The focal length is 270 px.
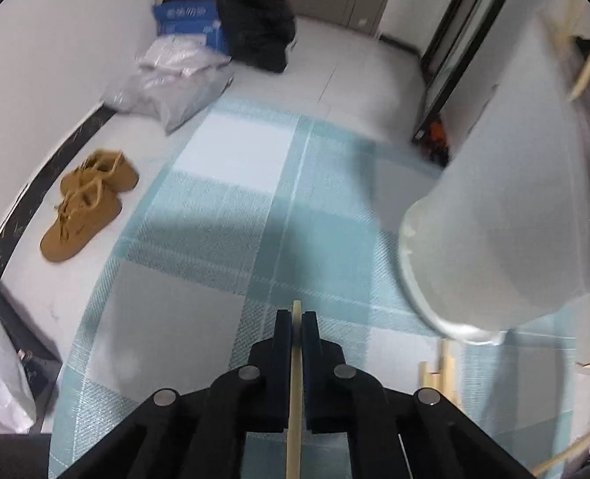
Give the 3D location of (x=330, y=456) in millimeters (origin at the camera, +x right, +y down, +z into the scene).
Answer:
(18, 111, 105)

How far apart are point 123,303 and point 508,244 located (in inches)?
7.47

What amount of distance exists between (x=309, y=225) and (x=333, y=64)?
1.444 meters

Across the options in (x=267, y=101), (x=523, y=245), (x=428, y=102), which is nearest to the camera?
(x=523, y=245)

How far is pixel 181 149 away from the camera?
7.21 inches

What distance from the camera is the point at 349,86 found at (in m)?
1.126

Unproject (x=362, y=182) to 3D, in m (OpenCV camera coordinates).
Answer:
(0.052, -0.045, 0.203)

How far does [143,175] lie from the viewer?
0.671 m

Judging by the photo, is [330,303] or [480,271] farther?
[330,303]

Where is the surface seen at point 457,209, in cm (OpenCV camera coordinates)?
(8.2, -1.6, 11.8)

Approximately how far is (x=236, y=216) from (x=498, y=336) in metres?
0.189

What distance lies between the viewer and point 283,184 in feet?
0.605

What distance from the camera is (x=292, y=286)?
150 millimetres

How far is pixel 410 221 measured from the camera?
17.0 centimetres

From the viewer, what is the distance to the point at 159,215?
0.503ft

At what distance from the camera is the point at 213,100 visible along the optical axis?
2.823 feet

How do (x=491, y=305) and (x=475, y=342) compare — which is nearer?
(x=491, y=305)

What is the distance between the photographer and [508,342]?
6.14 inches

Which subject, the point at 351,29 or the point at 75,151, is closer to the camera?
the point at 75,151

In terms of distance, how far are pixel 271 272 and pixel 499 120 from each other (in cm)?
14.3

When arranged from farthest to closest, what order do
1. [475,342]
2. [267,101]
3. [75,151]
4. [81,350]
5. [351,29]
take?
[351,29], [267,101], [75,151], [475,342], [81,350]

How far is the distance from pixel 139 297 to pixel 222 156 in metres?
0.114

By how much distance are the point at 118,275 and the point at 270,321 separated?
3.59 inches
